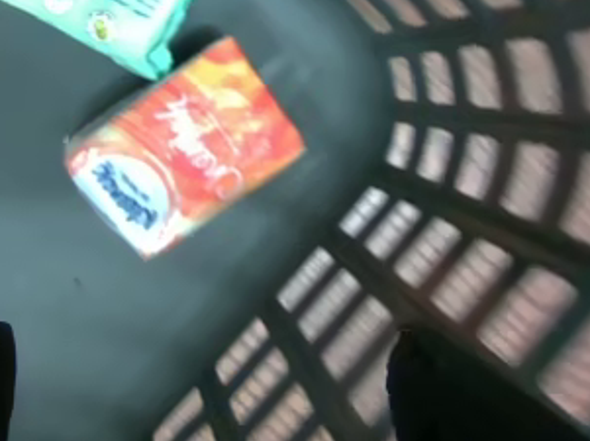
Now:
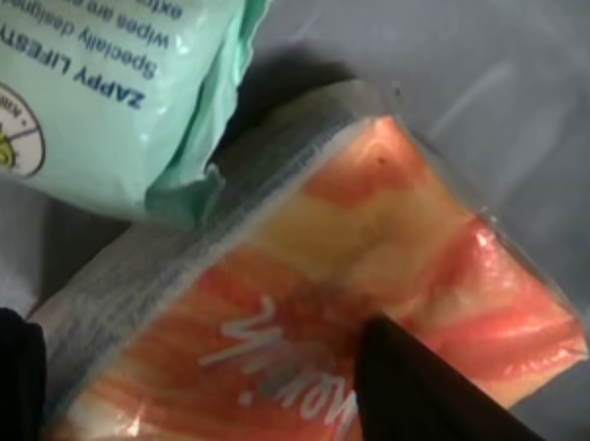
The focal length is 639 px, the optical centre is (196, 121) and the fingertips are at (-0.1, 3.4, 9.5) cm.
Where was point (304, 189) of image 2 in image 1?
[203, 56]
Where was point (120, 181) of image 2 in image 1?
[139, 44]
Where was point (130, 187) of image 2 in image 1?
[142, 47]
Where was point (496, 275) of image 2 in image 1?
[271, 108]
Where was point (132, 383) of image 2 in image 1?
[130, 120]
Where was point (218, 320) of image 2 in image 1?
[165, 100]
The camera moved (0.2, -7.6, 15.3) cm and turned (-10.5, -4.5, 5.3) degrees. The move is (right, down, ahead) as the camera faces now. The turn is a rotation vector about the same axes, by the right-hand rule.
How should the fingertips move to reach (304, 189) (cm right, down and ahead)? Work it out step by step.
Same point in image 1: (203, 56)
Lens distortion: small
Corrected for the turn = (203, 56) rotated by (10.5, 4.5, -5.3) degrees = (243, -69)
Disparity in y = -69 - 189 = -258 px
Pixels from centre = -69 - 121 = -190 px
Depth = (focal length · move down - pixels from centre · move ahead) / disparity = (639 · (-7.6) - (-190) · 15.3) / (-258) = (-4856.4 - (-2907)) / (-258) = -1949.4 / (-258) = 7.6 cm
Right of the camera = (x - centre x) · depth / focal length = (304 - 196) · 7.6 / 639 = 1.3 cm
Down from the camera = (y - centre y) · depth / focal length = (189 - 121) · 7.6 / 639 = 0.8 cm
From the fingertips = (right, down, depth) - fingertips = (1.3, 0.8, 7.6) - (-0.1, 3.4, 9.5) = (1.4, -2.6, -1.9) cm
Would the fingertips close on that exact spot? no
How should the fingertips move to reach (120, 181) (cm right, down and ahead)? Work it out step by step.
Same point in image 1: (139, 44)
Lens distortion: small
Corrected for the turn = (139, 44) rotated by (10.5, 4.5, -5.3) degrees = (176, -75)
Disparity in y = -75 - 181 = -256 px
Pixels from centre = -75 - 121 = -196 px
Depth = (focal length · move down - pixels from centre · move ahead) / disparity = (639 · (-7.6) - (-196) · 15.3) / (-256) = (-4856.4 - (-2998.8)) / (-256) = -1857.6 / (-256) = 7.3 cm
Right of the camera = (x - centre x) · depth / focal length = (120 - 196) · 7.3 / 639 = -0.9 cm
Down from the camera = (y - centre y) · depth / focal length = (181 - 121) · 7.3 / 639 = 0.7 cm
From the fingertips = (right, down, depth) - fingertips = (-0.9, 0.7, 7.3) - (-0.1, 3.4, 9.5) = (-0.8, -2.7, -2.2) cm
Would the fingertips close on that exact spot? no
